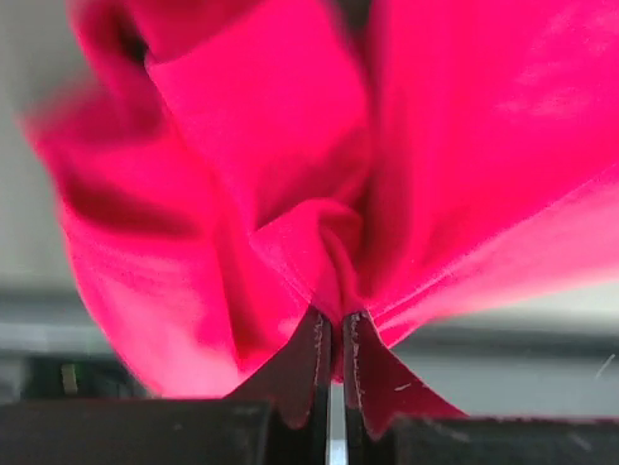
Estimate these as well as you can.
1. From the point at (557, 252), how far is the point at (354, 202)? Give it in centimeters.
Just about 10.3 centimeters.
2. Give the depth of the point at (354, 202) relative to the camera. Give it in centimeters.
It's roughly 17.1 centimeters from the lens.
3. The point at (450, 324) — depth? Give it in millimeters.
Looks like 280 millimeters.
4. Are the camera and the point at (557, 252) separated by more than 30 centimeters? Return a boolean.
false
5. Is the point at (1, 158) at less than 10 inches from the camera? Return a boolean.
true
